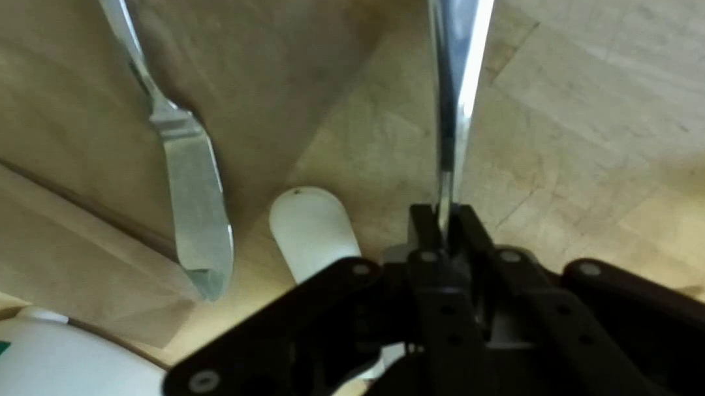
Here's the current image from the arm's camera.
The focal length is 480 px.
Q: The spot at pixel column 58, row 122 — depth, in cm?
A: Close to 17.0 centimetres.
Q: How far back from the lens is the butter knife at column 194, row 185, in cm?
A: Estimated at 17.8 centimetres.
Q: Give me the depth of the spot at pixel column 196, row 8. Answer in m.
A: Close to 0.141 metres.
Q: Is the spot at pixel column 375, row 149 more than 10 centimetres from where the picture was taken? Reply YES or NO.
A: YES
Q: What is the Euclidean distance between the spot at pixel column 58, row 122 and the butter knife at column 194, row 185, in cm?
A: Somewhere around 5.2 centimetres.
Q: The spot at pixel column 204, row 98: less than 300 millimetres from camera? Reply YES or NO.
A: YES
